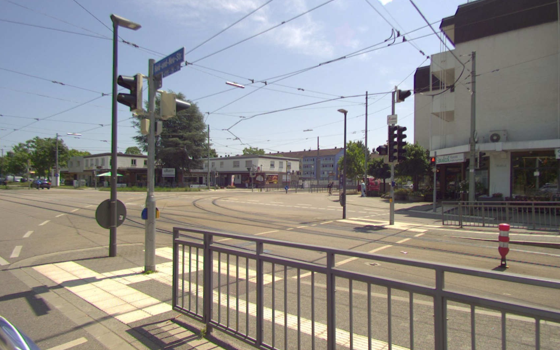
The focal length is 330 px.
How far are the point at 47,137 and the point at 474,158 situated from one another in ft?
295

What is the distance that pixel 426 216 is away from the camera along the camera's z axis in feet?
51.8

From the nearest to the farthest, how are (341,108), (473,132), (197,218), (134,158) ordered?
(197,218)
(341,108)
(473,132)
(134,158)

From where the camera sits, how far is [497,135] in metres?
18.6

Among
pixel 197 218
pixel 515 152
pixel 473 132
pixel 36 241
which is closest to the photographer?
pixel 36 241

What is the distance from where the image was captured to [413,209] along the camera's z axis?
19.8 m

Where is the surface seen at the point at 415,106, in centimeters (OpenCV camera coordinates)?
(1325, -645, 3199)

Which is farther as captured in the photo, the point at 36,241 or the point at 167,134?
the point at 167,134

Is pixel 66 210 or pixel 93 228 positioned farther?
pixel 66 210

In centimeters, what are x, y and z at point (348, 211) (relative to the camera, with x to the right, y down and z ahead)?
(369, 190, 1774)

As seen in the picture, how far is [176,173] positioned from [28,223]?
57.2 meters

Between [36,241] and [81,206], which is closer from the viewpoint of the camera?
[36,241]

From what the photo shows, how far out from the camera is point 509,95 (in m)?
18.7

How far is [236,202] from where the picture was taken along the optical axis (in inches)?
913

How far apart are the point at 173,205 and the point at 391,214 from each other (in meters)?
12.3

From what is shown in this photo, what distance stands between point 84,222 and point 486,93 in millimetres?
21521

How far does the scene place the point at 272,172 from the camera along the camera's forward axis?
73.4 m

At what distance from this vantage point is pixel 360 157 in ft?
150

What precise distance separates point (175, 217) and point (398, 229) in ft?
28.2

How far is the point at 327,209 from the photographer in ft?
61.8

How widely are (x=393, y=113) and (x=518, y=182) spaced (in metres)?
11.4

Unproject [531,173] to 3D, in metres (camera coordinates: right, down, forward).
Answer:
(13.88, -0.08, 18.01)

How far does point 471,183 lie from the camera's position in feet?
56.4
